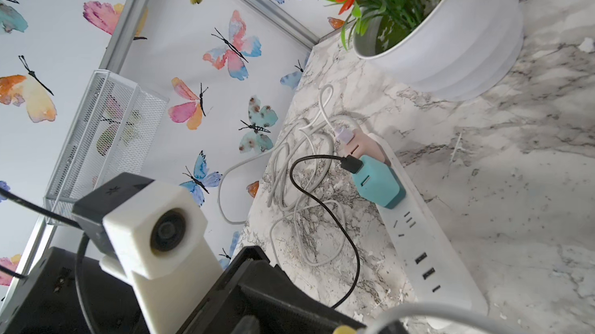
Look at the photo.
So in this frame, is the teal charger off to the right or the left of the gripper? Right.
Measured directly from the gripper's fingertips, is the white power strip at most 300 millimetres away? Yes.
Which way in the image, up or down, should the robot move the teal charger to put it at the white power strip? Down.
